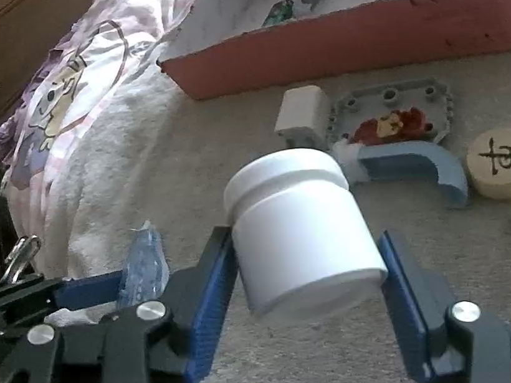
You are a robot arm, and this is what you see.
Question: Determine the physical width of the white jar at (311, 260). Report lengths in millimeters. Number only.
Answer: 37

